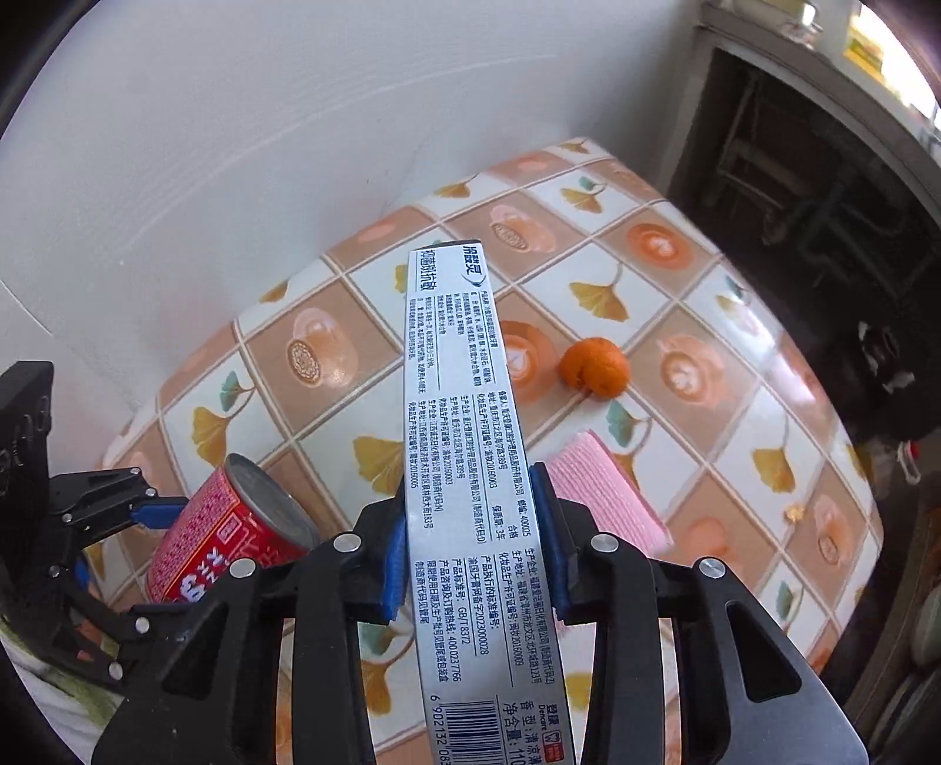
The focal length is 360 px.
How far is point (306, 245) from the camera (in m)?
0.29
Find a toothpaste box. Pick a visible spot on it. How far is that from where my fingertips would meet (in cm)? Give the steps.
Where the fingertips would meet: at (483, 488), depth: about 12.9 cm
Toothpaste box: at (465, 459), depth: about 9.5 cm
Ahead = object depth - fingertip depth = 9.5 - 12.9 = -3.4 cm
Right of the fingertips: about -0.5 cm
Down from the fingertips: about -1.8 cm
Total distance = sqrt(ahead^2 + right^2 + down^2) = sqrt((-3.4)^2 + (-0.5)^2 + (-1.8)^2) = 3.9 cm
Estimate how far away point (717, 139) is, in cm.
74.2
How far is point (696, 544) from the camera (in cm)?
18.2
